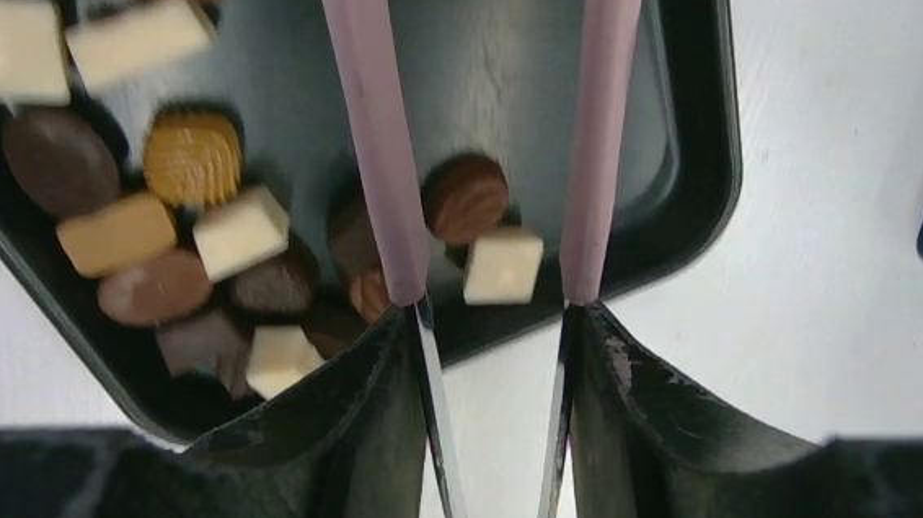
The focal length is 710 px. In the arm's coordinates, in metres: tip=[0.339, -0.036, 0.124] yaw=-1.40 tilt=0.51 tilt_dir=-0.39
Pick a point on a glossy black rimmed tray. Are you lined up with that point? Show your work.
Glossy black rimmed tray: at (490, 7)
Going straight down, the gripper lands at: (407, 120)
Gap right in the image ≈ 0.031 m
Gap up in the image ≈ 0.037 m
Image right, in the arm's axes = (cos(yaw), sin(yaw)) = (cos(-1.40), sin(-1.40)) = (0.170, -0.985)
Image up, in the arm's axes = (-sin(yaw), cos(yaw)) = (0.985, 0.170)
Move = gap right × image right + gap up × image up = 0.031 × (0.170, -0.985) + 0.037 × (0.985, 0.170) = (0.042, -0.024) m
New position = tip + move = (0.339, -0.036) + (0.042, -0.024) = (0.381, -0.060) m
Distance to move = √(0.042² + (-0.024)²) = 0.048 m
Lined up (within 0.02 m)? 0.048 ≥ 0.02, so no
